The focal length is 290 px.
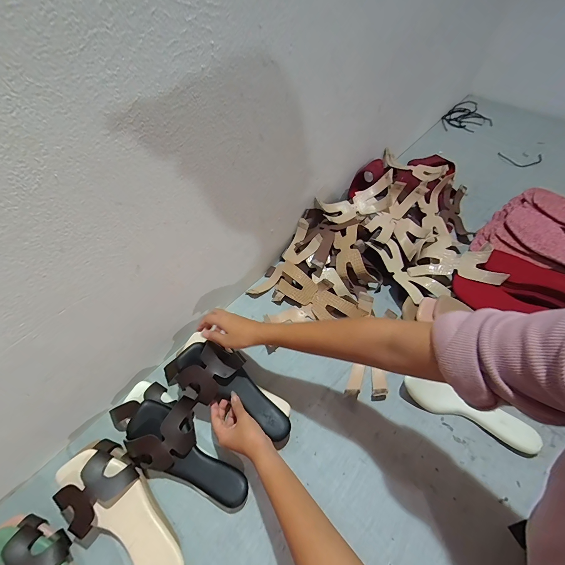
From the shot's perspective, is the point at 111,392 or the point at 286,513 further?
the point at 111,392

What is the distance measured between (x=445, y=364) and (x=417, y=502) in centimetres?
32.8

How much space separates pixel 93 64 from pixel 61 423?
0.558 meters

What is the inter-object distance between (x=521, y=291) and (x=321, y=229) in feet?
1.438

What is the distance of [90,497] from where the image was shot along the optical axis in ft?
1.430

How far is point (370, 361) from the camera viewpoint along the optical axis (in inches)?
14.60

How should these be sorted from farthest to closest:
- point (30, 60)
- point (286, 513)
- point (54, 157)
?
point (286, 513) → point (54, 157) → point (30, 60)

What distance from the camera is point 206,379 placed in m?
0.503

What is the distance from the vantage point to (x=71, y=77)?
25.9cm

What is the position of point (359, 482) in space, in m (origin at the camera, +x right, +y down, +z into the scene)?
(0.127, 0.330, 0.473)

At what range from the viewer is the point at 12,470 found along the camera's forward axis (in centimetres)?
48.7

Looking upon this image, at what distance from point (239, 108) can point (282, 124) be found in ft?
0.335

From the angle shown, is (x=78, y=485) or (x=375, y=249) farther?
(x=375, y=249)

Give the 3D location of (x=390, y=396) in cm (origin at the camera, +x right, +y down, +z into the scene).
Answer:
(20.4, 21.6, 54.2)

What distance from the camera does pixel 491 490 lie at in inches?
17.81

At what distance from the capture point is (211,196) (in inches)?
18.19

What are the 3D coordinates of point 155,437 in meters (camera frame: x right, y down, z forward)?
(-0.209, 0.255, 0.471)

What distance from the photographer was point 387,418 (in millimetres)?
521

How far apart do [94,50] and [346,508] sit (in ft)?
2.164

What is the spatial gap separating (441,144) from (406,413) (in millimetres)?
931

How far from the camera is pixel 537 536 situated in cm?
24.7

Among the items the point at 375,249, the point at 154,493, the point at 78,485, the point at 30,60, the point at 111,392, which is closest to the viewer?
the point at 30,60

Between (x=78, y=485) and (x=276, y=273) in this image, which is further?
(x=276, y=273)
